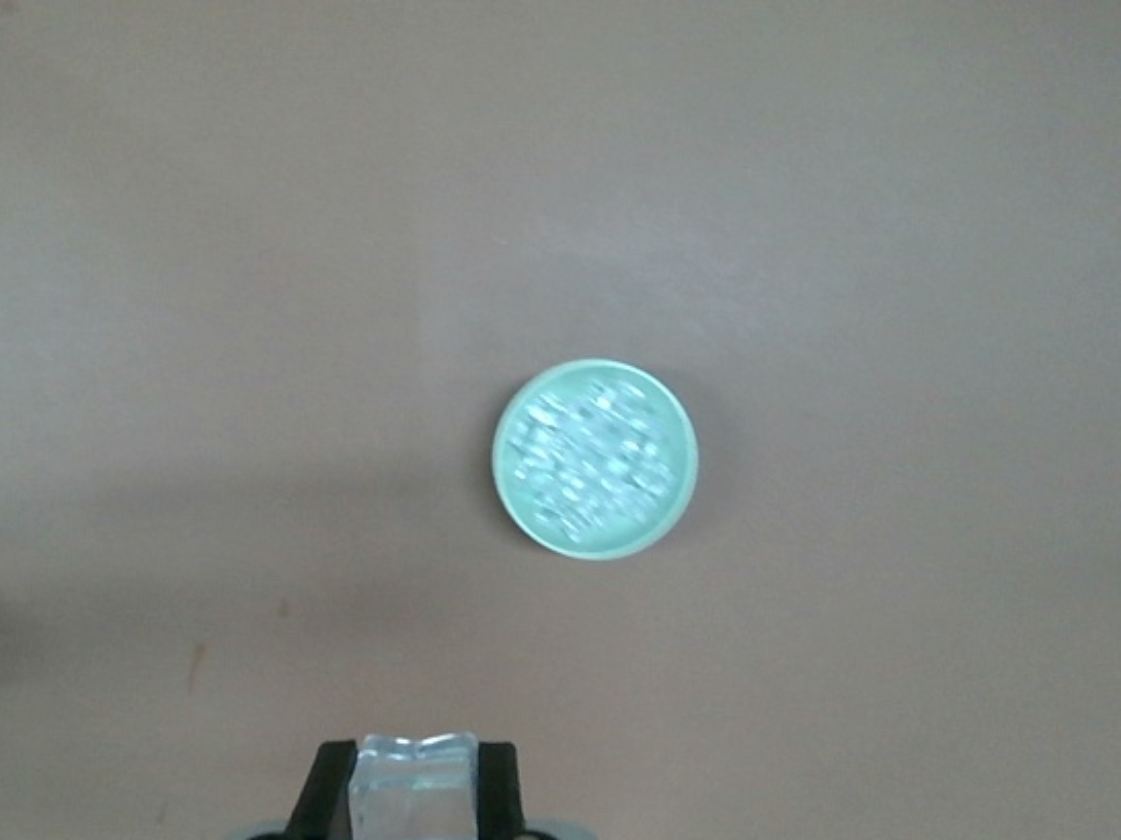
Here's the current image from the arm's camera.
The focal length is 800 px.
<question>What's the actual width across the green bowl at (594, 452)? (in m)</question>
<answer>The green bowl at (594, 452): about 0.137 m.</answer>
